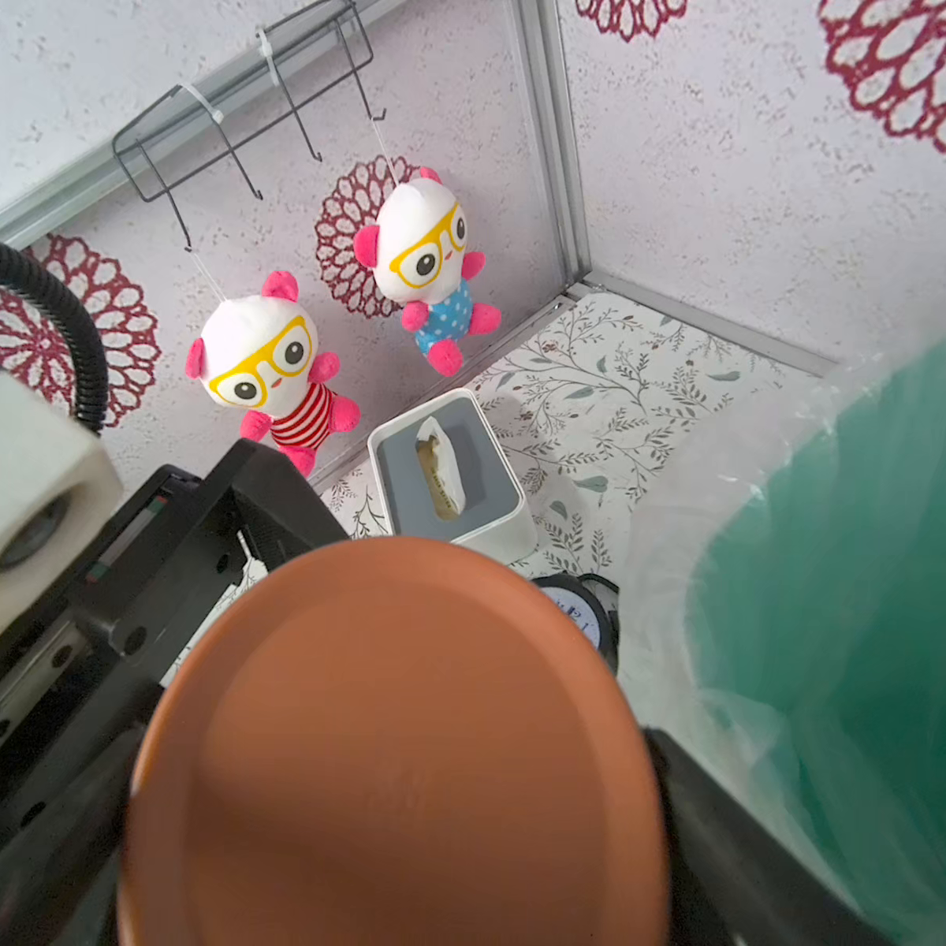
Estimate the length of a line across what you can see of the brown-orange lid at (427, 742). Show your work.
Real span ≈ 7.8 cm
Opposite edges: (144, 742), (642, 742)
Span in pixels = 642 − 144 = 498 px
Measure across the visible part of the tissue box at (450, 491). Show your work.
Real span ≈ 12.2 cm
Opposite edges: (389, 522), (508, 463)
Span in pixels = √((508 − 389)² + (522 − 463)²) = 133 px
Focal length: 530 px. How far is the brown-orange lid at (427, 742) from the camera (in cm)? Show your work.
Depth = focal length × real span ÷ span in pixels = 530 × 7.8 ÷ 498 = 8.3 cm
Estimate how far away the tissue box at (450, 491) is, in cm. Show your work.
Depth = focal length × real span ÷ span in pixels = 530 × 12.2 ÷ 133 = 48.6 cm
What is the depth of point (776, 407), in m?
0.18
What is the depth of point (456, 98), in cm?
58.0
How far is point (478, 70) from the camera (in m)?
0.58
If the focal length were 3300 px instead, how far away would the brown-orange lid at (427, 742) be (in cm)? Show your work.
Depth = focal length × real span ÷ span in pixels = 3300 × 7.8 ÷ 498 = 51.7 cm
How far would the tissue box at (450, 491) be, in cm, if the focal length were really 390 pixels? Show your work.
Depth = focal length × real span ÷ span in pixels = 390 × 12.2 ÷ 133 = 35.8 cm
